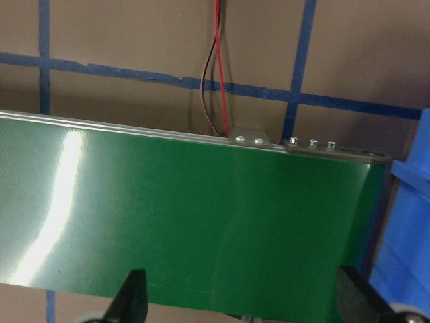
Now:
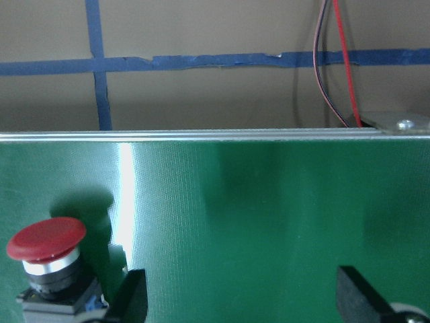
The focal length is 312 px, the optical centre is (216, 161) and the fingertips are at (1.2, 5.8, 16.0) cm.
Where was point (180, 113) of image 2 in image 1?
[105, 109]
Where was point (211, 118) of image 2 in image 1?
[129, 117]
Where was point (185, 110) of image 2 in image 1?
[109, 107]
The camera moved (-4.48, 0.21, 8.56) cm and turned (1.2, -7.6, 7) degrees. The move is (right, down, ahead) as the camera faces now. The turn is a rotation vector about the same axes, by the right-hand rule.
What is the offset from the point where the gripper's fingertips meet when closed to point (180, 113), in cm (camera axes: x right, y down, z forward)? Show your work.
In image 1: (105, 109)
Lens distortion: small
Without the rotation = (105, 109) rotated by (-1.2, 7.6, -7) degrees = (145, 128)
Shift in x = 145 - 180 = -35 px
Pixels from centre = 145 - 216 = -71 px
Depth = (focal length × move right - pixels from centre × move ahead) / shift = (312 × (-4.48) - (-71) × 8.56) / (-35) = (-1397.76 - (-607.76)) / (-35) = -790 / (-35) = 22.6 cm
Right of the camera = (x - centre x) × depth / focal length = (180 - 216) × 22.6 / 312 = -2.6 cm
Down from the camera = (y - centre y) × depth / focal length = (113 - 161) × 22.6 / 312 = -3.5 cm
Offset = (right, down, depth) - fingertips = (-2.6, -3.5, 22.6) - (1.2, 5.8, 16.0) = (-3.8, -9.3, 6.6) cm
Between the fingers? no
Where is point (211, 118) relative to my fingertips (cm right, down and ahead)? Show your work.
In image 1: (129, 117)
Lens distortion: small
Without the rotation = (129, 117) rotated by (-1.2, 7.6, -7) degrees = (168, 133)
Shift in x = 168 - 211 = -43 px
Pixels from centre = 168 - 216 = -48 px
Depth = (focal length × move right - pixels from centre × move ahead) / shift = (312 × (-4.48) - (-48) × 8.56) / (-43) = (-1397.76 - (-410.88)) / (-43) = -986.88 / (-43) = 23.0 cm
Right of the camera = (x - centre x) × depth / focal length = (211 - 216) × 23.0 / 312 = -0.4 cm
Down from the camera = (y - centre y) × depth / focal length = (118 - 161) × 23.0 / 312 = -3.2 cm
Offset = (right, down, depth) - fingertips = (-0.4, -3.2, 23.0) - (1.2, 5.8, 16.0) = (-1.6, -9.0, 7.0) cm
Between the fingers? no
